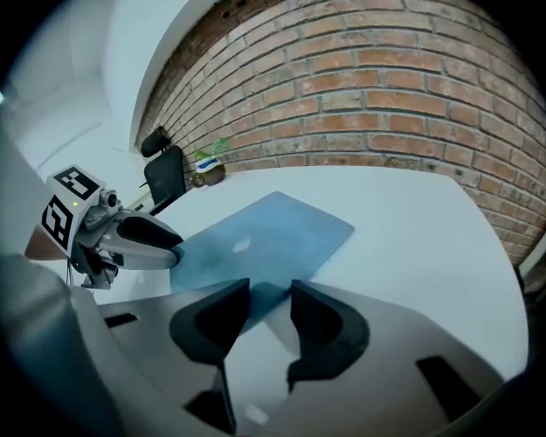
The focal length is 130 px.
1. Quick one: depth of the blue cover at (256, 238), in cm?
14.7
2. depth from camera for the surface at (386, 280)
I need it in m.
0.090
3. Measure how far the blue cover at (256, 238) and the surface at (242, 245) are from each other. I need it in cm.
1.8
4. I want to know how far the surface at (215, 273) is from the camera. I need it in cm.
12.9
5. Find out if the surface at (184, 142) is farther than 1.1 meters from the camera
No
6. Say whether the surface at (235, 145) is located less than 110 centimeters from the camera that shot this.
Yes
